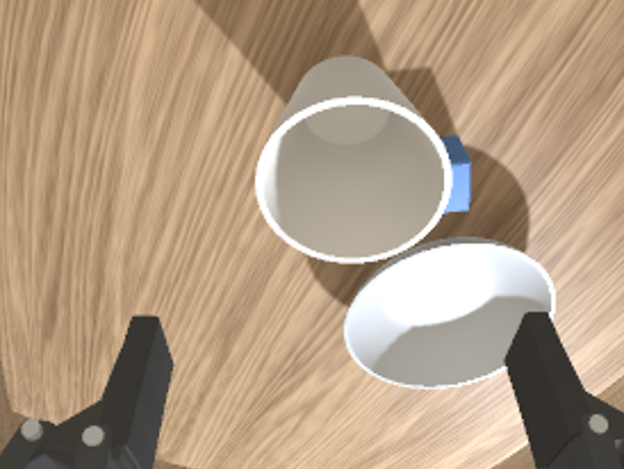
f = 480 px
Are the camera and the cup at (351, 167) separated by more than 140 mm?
yes
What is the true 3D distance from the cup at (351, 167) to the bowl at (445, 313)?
159 mm or so.
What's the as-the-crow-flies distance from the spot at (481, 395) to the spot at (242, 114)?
Estimated: 348 mm.
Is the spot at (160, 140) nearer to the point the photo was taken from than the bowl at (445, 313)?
yes
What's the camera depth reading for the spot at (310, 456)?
About 521 mm.
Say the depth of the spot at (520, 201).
Roughly 294 mm.
